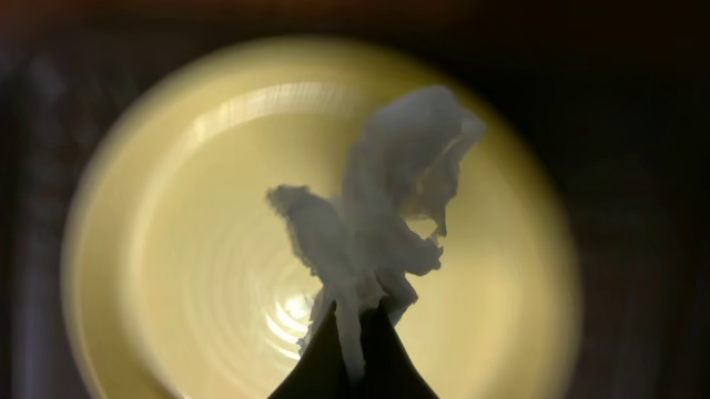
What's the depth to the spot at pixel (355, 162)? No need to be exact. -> 0.13 m
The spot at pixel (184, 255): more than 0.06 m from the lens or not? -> yes
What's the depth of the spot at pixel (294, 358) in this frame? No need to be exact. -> 0.15 m
